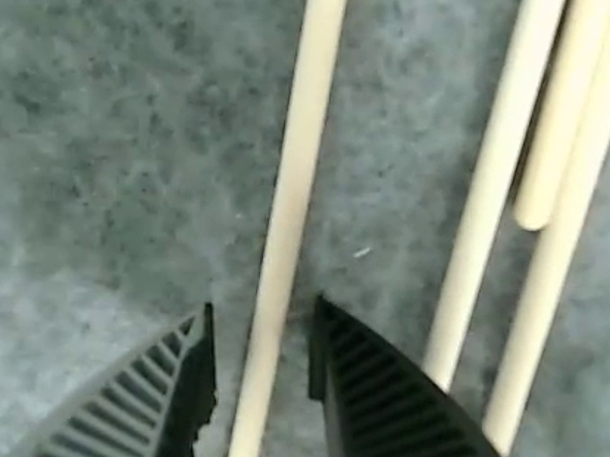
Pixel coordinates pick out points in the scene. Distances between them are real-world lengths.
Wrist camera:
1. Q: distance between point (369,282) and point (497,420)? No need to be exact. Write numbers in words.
four centimetres
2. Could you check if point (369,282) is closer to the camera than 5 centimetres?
nope
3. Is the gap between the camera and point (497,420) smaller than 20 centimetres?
yep
